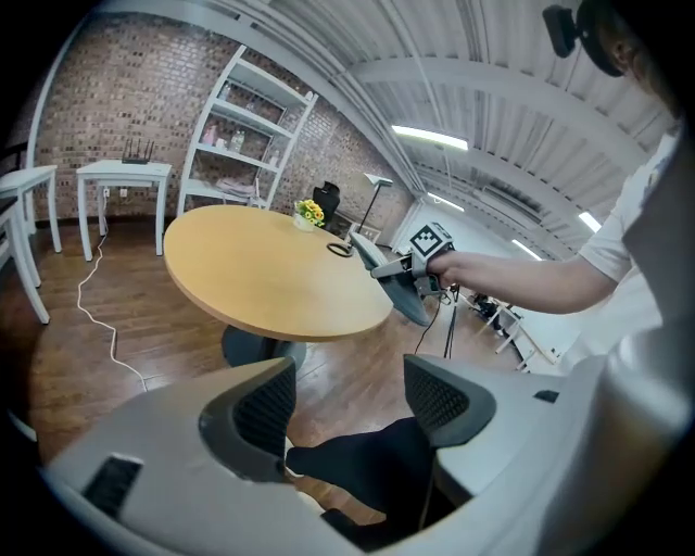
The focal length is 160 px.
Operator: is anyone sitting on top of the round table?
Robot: No, nobody is sitting on the table.
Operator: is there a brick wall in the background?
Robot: Yes, there is.
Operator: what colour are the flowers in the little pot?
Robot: Mostly yellow
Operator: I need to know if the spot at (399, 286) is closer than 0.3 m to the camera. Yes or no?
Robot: No
